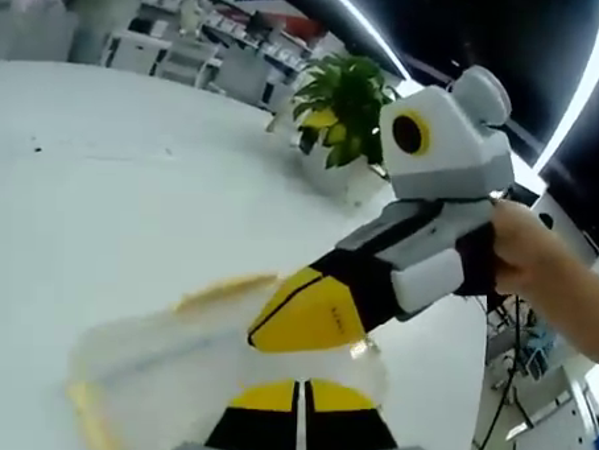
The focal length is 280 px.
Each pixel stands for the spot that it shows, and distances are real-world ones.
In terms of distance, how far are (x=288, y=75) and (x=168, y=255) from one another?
6.019m

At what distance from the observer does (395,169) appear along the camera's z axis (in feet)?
0.552

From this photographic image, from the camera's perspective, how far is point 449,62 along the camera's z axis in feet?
12.222

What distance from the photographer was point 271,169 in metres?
0.585

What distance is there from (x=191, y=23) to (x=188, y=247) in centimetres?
441.0

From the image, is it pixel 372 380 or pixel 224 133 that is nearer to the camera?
pixel 372 380

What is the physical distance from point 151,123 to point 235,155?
7.25 inches

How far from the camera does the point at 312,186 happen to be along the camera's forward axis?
64.2 cm

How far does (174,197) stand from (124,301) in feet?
0.555

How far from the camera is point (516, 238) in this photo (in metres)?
0.129

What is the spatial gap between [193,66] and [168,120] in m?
2.588

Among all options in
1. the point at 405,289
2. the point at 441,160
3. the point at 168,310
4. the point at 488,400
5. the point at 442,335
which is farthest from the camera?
the point at 488,400

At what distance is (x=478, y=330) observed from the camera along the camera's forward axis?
0.564m

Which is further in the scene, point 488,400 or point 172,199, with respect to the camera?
point 488,400

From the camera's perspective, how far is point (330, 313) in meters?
0.108

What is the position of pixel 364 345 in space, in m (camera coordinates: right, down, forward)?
(0.076, 0.138, 0.295)

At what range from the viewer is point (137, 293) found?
0.190 m

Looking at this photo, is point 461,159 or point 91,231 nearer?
point 461,159

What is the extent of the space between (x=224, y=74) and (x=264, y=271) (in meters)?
2.269

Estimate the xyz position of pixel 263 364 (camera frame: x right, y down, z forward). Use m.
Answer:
(-0.030, 0.113, 0.205)

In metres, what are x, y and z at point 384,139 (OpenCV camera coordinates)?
(0.054, -0.055, 0.166)

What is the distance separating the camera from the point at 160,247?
243 millimetres

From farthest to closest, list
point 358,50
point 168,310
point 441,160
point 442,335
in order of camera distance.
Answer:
point 358,50 > point 442,335 > point 168,310 > point 441,160
